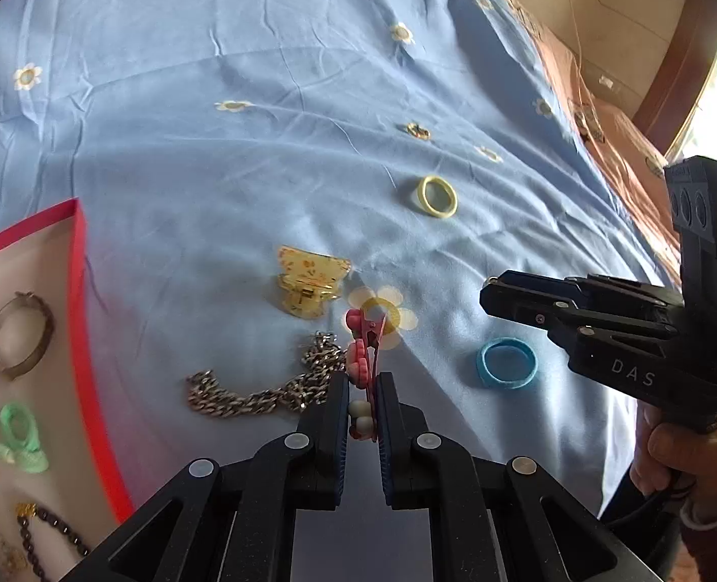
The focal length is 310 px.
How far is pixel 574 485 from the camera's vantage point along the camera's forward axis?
0.126m

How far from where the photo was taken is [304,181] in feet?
0.791

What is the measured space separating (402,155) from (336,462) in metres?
0.291

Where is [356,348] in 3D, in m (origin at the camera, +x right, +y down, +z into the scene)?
(-0.001, 0.024, 0.131)

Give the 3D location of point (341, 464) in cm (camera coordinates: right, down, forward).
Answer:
(-0.5, 4.6, 7.4)

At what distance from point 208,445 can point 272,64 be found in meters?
0.450

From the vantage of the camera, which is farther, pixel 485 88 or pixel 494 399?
pixel 485 88

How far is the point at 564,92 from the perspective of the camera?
2.295ft

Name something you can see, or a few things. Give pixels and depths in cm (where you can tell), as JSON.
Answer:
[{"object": "yellow hair tie", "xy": [435, 197]}, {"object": "pink flower hair clip", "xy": [364, 354], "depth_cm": 12.7}, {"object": "bead necklace", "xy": [45, 531]}, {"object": "silver chain", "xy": [263, 400]}, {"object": "bracelet", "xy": [17, 336]}, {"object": "small ring", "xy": [417, 131]}]

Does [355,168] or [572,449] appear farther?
[355,168]

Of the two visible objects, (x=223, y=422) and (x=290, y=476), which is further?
(x=223, y=422)

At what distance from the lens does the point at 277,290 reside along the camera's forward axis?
0.182 metres

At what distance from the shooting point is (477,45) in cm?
47.2

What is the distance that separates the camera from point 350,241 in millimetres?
219

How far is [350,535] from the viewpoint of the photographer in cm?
10.3

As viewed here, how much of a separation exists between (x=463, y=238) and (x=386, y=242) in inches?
2.74

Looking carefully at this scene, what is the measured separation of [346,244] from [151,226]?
0.489ft

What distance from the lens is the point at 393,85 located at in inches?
16.15
